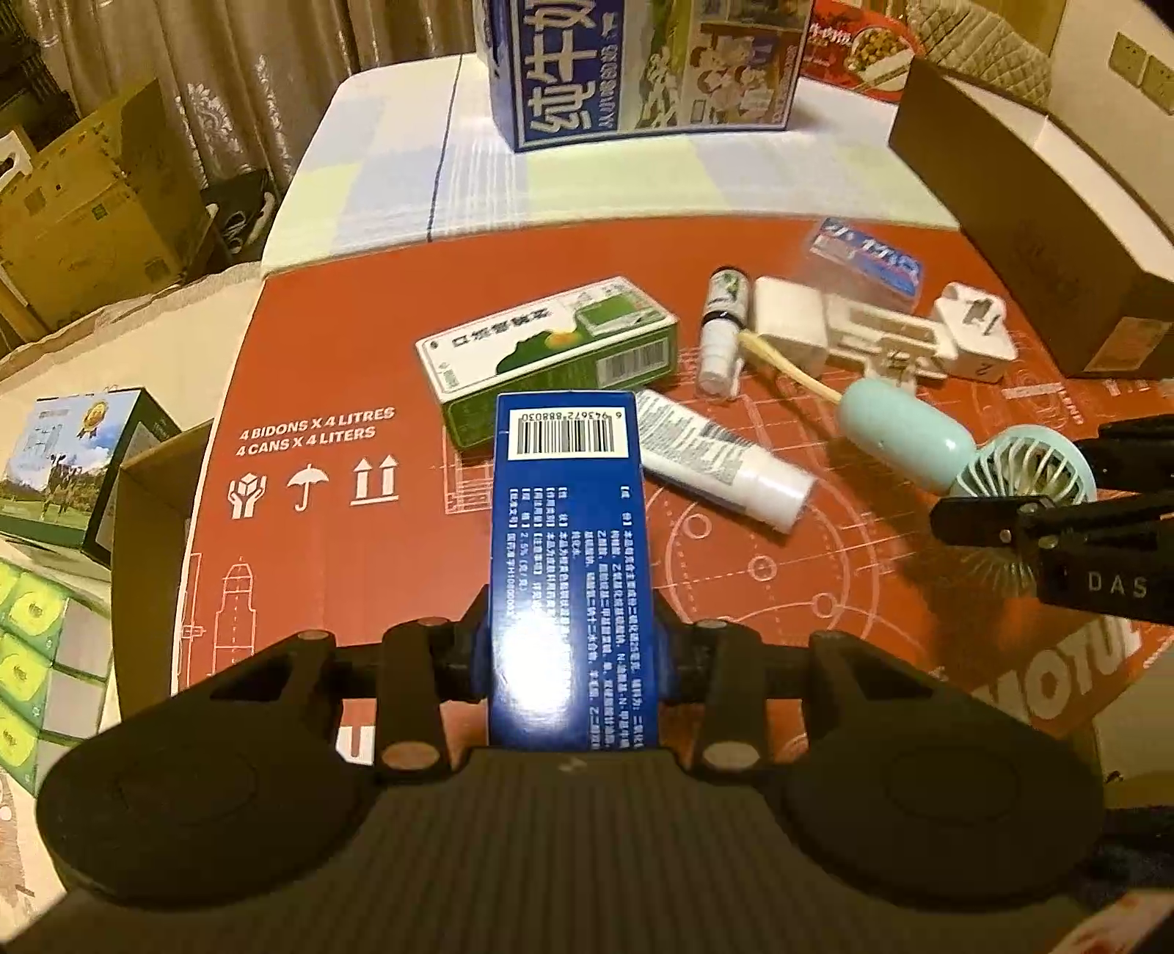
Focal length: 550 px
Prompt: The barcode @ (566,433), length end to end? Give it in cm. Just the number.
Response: 3.0

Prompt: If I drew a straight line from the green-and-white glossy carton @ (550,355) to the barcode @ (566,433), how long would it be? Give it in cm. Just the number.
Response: 10.2

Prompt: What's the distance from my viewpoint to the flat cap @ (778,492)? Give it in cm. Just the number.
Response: 21.2

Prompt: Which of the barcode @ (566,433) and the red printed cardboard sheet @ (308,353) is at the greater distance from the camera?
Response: red printed cardboard sheet

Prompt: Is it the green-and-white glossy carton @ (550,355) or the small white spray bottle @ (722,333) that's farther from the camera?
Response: small white spray bottle

